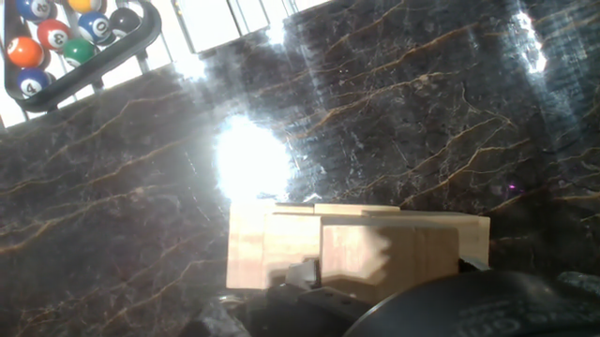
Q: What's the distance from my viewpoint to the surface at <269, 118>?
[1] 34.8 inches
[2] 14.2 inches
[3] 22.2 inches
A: 2
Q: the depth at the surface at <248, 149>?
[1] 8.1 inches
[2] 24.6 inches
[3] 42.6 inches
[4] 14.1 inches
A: 4
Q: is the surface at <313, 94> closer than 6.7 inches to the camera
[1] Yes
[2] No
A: 2
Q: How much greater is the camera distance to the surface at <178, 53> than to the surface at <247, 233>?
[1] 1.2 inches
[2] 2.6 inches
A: 2
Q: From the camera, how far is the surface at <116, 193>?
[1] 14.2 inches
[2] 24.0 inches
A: 1
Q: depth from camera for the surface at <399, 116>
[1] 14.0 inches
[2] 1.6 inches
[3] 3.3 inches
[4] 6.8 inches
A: 1
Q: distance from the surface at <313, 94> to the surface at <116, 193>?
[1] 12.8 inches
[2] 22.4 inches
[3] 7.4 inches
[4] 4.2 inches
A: 3
